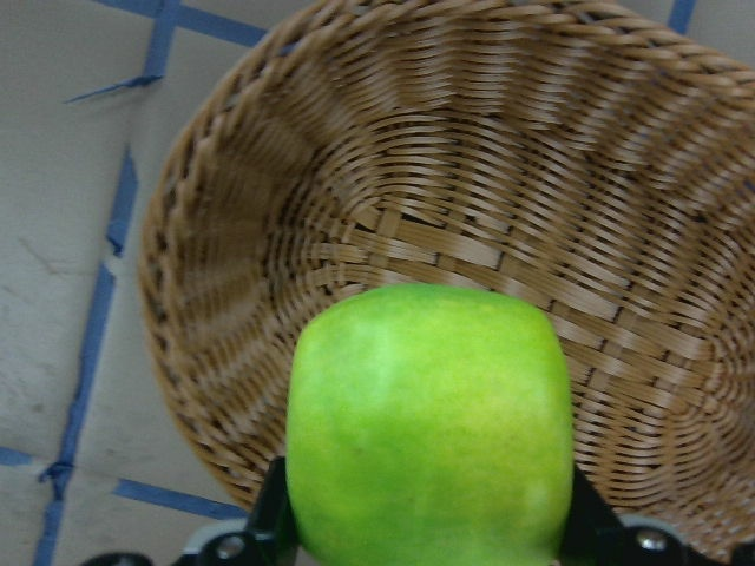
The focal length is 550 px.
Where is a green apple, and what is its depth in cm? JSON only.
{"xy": [428, 429], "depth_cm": 10.8}
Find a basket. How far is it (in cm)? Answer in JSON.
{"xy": [551, 153], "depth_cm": 26.2}
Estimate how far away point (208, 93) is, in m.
0.260
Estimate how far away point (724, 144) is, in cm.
23.3
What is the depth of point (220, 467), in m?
0.222
